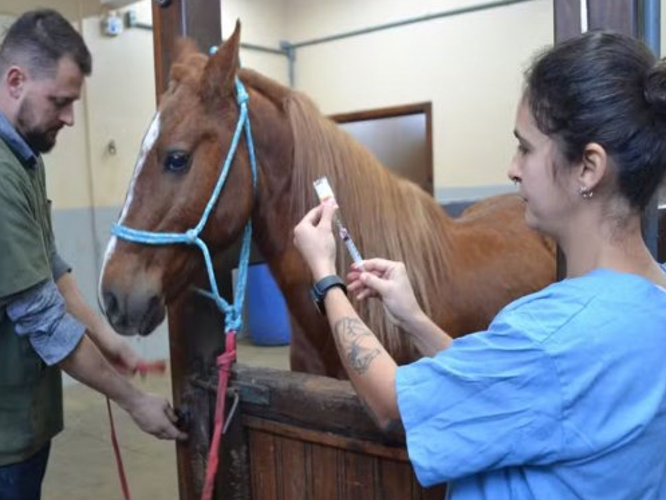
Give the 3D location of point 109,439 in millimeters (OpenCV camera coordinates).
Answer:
(-1270, 1072, 3524)

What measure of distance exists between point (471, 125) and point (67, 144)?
10.5ft

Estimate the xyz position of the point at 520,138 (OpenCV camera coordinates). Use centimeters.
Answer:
(22, -13, 76)

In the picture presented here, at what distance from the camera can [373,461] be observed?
100 cm

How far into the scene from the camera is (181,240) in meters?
1.20

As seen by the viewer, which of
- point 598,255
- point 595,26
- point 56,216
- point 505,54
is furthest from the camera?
point 505,54

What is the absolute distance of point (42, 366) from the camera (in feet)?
4.42

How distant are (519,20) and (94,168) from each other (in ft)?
11.5

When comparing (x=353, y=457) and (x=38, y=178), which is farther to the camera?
(x=38, y=178)

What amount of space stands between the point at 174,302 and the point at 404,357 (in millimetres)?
492

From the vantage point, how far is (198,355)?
4.02 feet

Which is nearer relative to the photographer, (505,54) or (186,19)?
(186,19)

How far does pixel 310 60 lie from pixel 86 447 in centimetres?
437

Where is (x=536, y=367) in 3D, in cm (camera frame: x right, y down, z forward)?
(21, 12, 65)

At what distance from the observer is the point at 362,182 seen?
139 cm

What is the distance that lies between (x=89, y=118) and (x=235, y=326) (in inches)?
157

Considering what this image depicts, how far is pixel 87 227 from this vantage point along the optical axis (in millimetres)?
4597

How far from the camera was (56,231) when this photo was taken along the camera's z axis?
4421 millimetres

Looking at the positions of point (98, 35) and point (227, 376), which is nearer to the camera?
point (227, 376)

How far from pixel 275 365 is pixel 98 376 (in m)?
3.66

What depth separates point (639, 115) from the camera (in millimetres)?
688

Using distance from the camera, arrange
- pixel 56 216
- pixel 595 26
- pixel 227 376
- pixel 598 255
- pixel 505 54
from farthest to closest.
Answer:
pixel 505 54, pixel 56 216, pixel 227 376, pixel 595 26, pixel 598 255

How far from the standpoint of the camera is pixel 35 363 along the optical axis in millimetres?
1320
